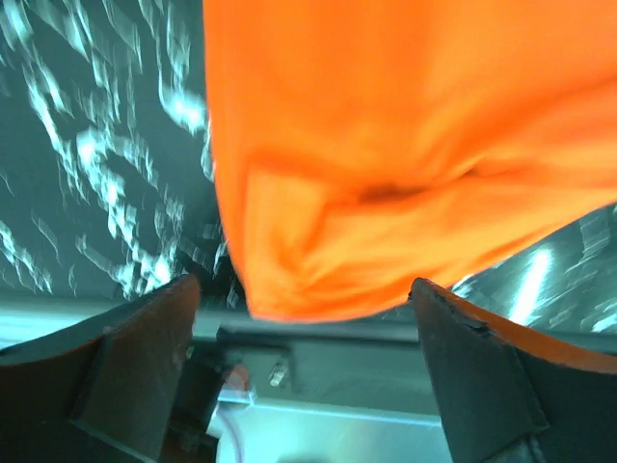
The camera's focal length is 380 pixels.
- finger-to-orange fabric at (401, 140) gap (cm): 11.9
